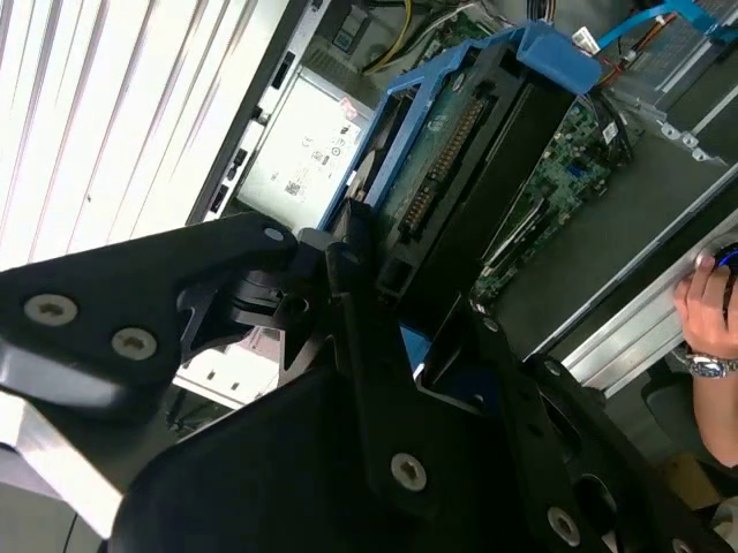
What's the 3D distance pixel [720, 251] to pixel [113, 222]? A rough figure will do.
Just about 745 mm.
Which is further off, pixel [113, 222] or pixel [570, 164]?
Pixel [113, 222].
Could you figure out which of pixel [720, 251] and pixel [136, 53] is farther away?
Pixel [720, 251], it's more distant.
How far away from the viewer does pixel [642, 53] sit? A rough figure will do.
Pixel [642, 53] sits about 379 mm away.
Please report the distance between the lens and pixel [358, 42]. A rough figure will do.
The depth is 442 mm.
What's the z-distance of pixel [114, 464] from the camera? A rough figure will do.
It's 61 mm away.
